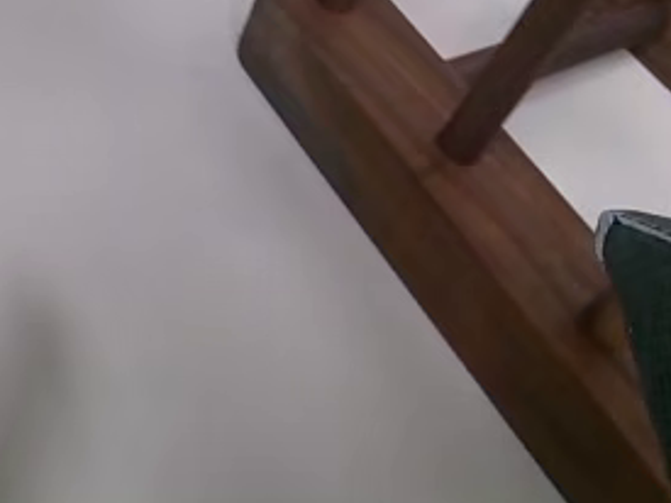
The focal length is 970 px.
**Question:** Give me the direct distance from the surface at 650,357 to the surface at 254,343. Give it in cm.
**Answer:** 6.9cm

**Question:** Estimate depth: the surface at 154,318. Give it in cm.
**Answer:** 14.9cm

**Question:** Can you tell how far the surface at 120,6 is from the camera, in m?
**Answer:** 0.188m

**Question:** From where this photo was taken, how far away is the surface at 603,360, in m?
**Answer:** 0.154m

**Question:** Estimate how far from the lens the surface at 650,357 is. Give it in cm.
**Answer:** 10.1cm

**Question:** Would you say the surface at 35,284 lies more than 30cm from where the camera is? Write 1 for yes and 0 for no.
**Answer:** 0

